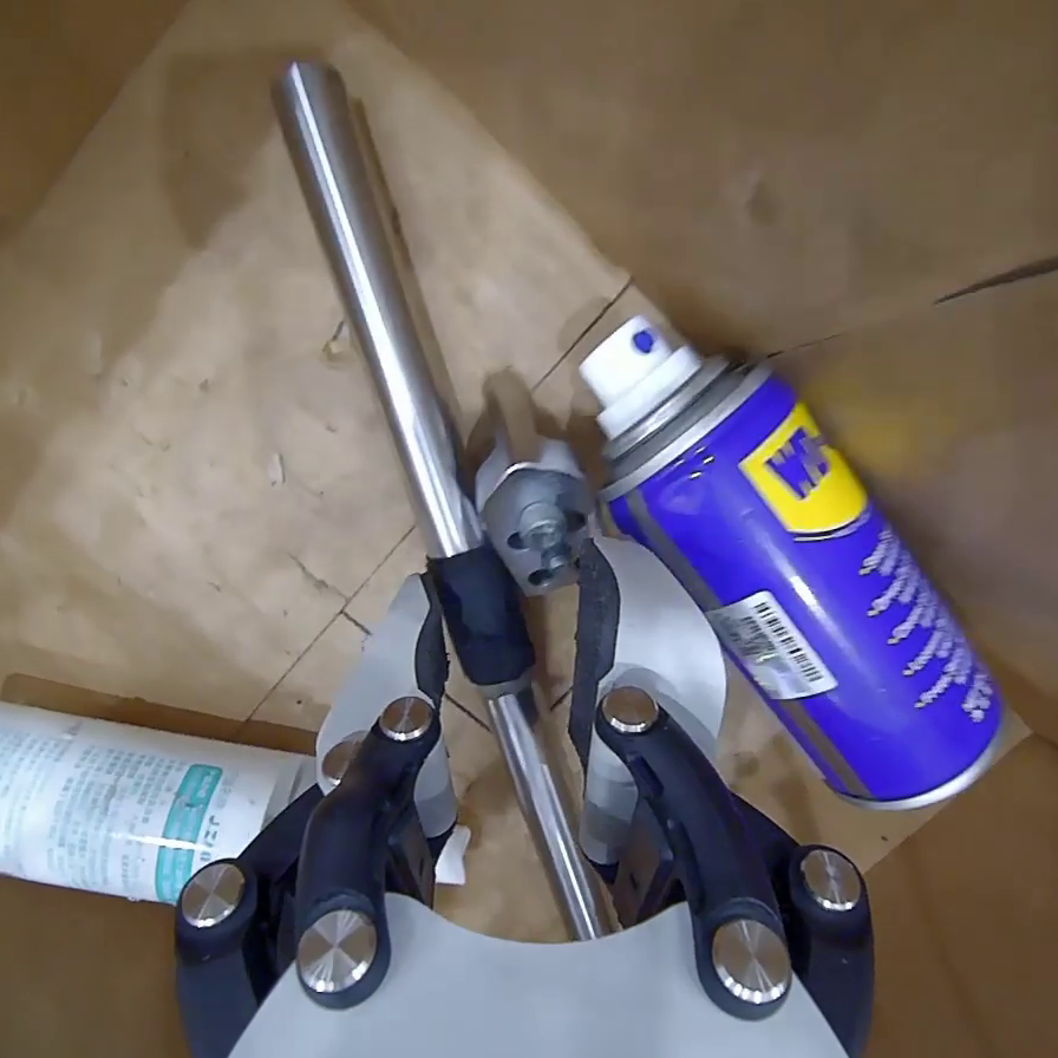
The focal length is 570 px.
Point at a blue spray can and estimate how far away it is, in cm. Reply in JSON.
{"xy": [798, 578], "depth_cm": 10.7}
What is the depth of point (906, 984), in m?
0.15
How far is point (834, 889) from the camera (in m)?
0.07
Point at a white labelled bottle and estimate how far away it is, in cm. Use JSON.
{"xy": [67, 794], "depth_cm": 13.2}
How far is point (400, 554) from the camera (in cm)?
15.3
